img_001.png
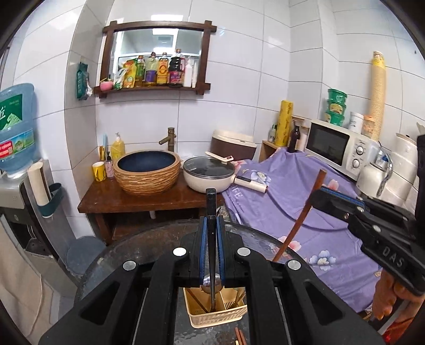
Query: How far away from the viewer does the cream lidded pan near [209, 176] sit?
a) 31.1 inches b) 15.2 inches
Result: a
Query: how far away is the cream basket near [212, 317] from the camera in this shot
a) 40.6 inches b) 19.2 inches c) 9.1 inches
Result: c
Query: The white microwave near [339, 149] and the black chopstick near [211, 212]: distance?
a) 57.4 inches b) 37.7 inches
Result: b
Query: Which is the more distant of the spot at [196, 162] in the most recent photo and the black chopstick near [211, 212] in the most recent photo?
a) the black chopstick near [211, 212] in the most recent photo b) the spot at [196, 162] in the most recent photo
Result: b
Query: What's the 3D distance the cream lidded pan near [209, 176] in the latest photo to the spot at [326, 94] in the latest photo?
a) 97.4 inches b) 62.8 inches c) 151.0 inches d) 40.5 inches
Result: d
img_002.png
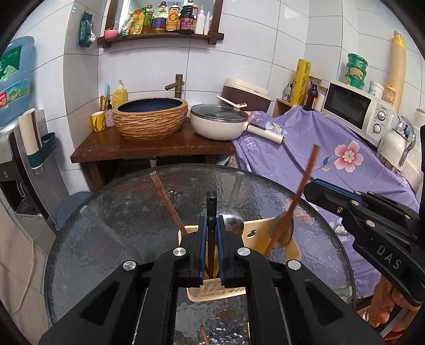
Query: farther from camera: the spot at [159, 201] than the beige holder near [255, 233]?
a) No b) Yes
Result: b
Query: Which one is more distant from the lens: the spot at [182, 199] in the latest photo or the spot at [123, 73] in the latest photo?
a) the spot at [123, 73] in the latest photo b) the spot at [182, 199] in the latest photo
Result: a
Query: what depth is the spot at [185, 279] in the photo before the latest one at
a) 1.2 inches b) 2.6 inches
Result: b
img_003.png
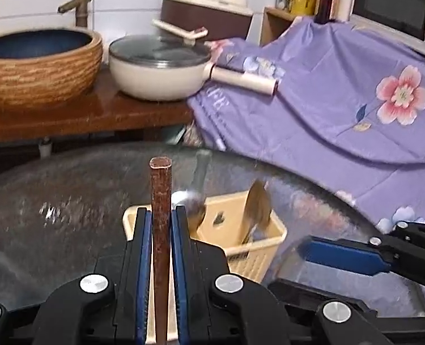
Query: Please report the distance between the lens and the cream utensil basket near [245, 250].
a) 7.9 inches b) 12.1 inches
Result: b
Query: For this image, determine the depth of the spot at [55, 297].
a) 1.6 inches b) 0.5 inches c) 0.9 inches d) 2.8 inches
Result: d
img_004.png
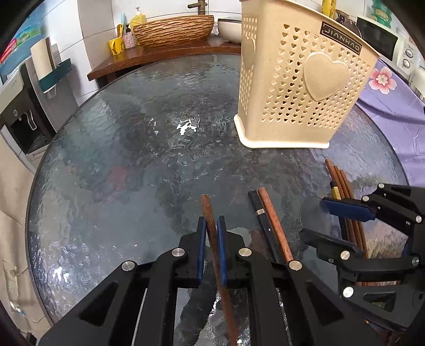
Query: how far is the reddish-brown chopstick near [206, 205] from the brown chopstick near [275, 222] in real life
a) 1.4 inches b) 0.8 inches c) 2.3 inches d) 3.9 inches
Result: c
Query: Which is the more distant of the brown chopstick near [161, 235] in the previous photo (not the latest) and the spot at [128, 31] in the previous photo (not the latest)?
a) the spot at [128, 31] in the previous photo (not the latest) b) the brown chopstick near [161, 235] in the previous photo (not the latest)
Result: a
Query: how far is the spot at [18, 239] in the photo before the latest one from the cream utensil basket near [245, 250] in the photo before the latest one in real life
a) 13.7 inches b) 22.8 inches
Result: a
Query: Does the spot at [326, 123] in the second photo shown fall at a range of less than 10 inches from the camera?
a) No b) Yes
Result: a
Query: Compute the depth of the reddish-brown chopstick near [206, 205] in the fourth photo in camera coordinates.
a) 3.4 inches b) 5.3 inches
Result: b
